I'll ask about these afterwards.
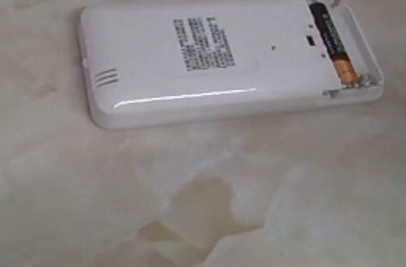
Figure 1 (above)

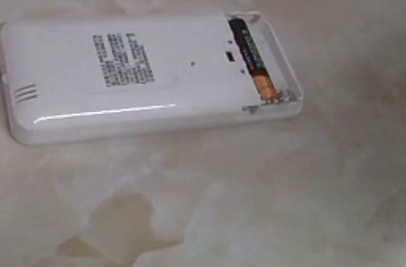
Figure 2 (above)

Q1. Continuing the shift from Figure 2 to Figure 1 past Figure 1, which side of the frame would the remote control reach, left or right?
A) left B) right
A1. B)

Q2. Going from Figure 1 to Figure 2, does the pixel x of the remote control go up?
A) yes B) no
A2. B)

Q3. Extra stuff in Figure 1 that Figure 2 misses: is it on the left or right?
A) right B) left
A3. B)

